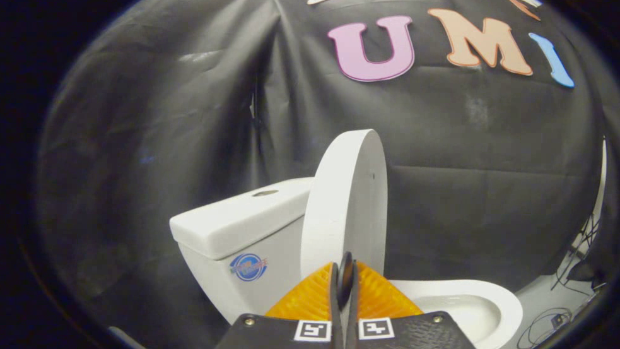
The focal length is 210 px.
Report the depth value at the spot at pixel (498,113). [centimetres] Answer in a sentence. From the viewpoint of this photo, the spot at pixel (498,113) is 35.3cm away.
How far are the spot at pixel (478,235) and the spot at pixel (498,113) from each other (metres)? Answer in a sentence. The Euclidean distance from the spot at pixel (478,235) to the spot at pixel (498,113) measures 0.397m.
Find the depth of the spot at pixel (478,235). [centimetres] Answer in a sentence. The estimated depth of the spot at pixel (478,235) from the camera is 40.8cm.
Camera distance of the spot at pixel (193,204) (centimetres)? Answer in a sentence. The distance between the lens and the spot at pixel (193,204) is 47.3cm.
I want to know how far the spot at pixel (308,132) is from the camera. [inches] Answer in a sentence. In camera coordinates, the spot at pixel (308,132) has a depth of 25.7in.
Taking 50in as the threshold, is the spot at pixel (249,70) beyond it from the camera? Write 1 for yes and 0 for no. 0
